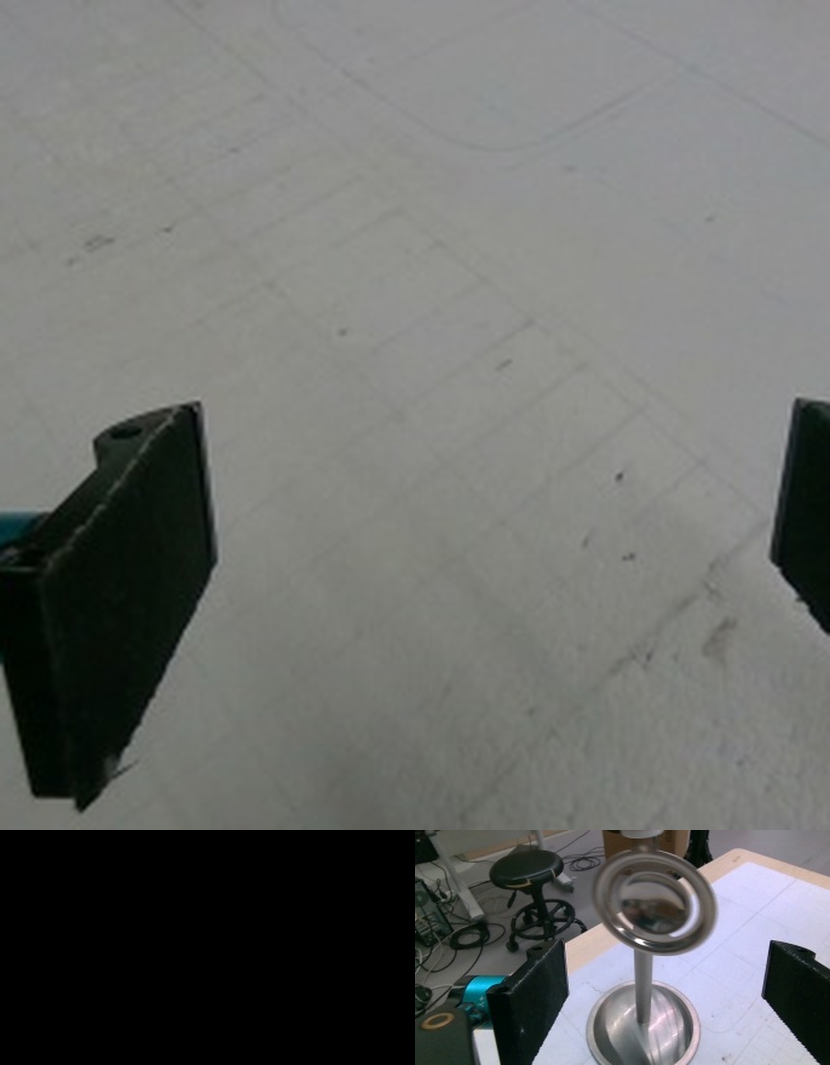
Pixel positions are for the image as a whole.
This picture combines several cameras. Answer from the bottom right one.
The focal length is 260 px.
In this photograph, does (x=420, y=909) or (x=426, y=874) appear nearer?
(x=420, y=909)

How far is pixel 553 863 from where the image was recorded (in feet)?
3.862

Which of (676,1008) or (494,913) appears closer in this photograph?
(676,1008)

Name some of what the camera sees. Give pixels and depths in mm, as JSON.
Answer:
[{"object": "ringed disc", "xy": [656, 904], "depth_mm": 213}]

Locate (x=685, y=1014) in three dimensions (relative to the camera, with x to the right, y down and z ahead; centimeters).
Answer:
(8.5, 9.0, 35.1)

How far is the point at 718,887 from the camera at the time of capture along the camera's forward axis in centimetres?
58.0

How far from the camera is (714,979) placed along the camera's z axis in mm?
394

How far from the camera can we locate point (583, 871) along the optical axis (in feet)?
6.736

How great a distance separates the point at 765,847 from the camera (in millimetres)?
2264

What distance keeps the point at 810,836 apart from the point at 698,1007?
9.533 ft

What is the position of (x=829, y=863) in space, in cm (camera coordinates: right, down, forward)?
(168.9, -68.6, 200.0)

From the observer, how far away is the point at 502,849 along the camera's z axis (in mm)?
2396

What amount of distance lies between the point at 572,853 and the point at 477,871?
76.9 cm

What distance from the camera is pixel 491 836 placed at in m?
1.739

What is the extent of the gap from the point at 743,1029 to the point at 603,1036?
0.595ft

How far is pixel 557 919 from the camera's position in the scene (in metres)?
1.427

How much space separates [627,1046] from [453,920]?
65.87 inches

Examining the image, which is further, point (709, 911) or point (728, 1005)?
point (728, 1005)
